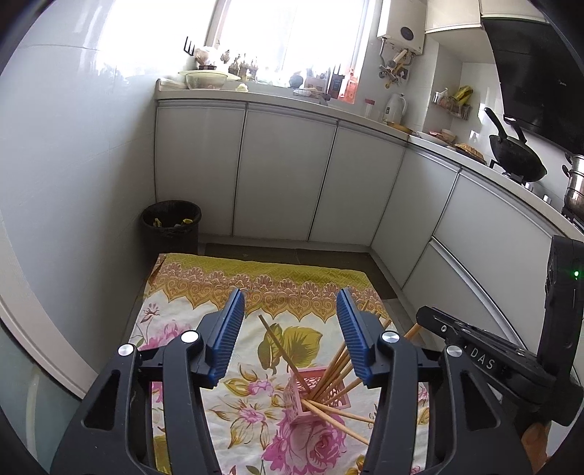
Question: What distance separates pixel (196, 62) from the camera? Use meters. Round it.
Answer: The estimated depth of pixel (196, 62) from the camera is 1.00 m.

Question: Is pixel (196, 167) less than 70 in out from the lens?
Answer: yes

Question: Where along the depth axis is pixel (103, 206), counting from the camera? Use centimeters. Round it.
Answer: Seen from the camera, pixel (103, 206) lies at a depth of 49 cm.

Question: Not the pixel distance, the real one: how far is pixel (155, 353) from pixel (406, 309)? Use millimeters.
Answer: A string stretched from pixel (155, 353) to pixel (406, 309) would measure 1150 mm.

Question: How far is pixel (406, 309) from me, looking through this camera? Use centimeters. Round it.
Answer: In this image, the depth of pixel (406, 309) is roughly 98 cm.

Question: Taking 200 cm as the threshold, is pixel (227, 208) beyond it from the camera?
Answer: no

